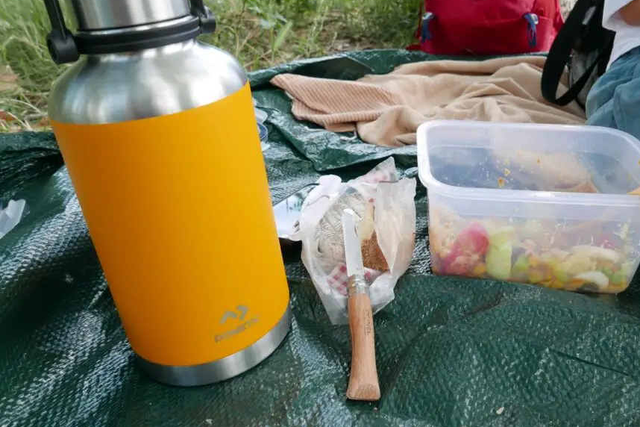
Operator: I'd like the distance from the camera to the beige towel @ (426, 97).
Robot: 98.5 centimetres
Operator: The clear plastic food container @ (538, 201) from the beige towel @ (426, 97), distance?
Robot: 50.5 centimetres
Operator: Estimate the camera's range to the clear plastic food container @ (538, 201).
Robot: 50.5 centimetres
